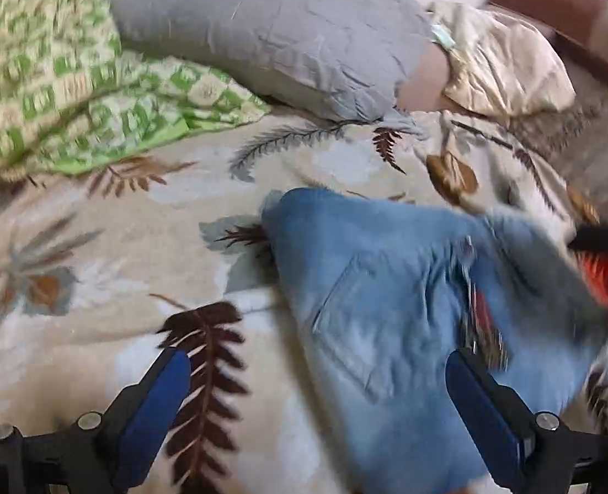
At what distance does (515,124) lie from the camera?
0.69m

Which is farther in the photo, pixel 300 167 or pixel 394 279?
pixel 300 167

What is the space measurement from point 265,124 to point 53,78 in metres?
0.31

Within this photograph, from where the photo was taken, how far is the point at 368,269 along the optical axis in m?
0.22

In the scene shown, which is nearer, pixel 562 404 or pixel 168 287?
pixel 562 404

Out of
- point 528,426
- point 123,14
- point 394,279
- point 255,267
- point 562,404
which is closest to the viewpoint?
point 528,426

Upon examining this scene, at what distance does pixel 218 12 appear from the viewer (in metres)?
0.39

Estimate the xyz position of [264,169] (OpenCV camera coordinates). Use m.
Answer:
(-0.047, -0.091, 0.390)

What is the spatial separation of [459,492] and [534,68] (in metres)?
0.87

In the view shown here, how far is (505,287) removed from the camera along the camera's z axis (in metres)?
0.21

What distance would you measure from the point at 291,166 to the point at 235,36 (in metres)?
0.22

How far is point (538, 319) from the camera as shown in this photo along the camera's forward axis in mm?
184

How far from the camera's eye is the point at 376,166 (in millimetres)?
443

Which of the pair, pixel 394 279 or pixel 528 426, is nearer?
pixel 528 426

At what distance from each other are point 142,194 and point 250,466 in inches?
10.83

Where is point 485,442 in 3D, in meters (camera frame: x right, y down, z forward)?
(0.051, 0.055, 0.074)

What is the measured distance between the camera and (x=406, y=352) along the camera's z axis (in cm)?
17.0

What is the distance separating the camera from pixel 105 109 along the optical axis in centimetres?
34.4

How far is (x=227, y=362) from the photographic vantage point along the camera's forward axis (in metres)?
0.21

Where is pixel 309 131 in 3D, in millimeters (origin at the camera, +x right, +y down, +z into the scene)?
(7, -172, 486)

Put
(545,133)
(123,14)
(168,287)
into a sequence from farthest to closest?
(545,133)
(123,14)
(168,287)

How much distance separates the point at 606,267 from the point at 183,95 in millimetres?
677

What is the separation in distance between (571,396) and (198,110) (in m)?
0.52
